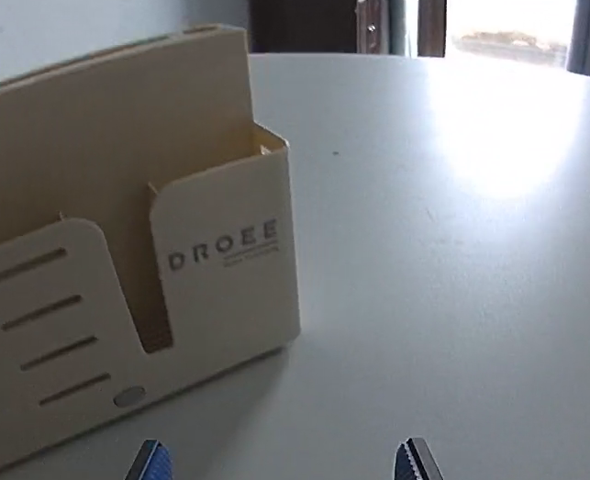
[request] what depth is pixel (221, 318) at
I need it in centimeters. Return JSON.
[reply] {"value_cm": 26.9}
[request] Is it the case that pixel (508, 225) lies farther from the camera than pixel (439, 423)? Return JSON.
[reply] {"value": true}
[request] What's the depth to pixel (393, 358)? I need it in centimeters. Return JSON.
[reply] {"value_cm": 30.5}
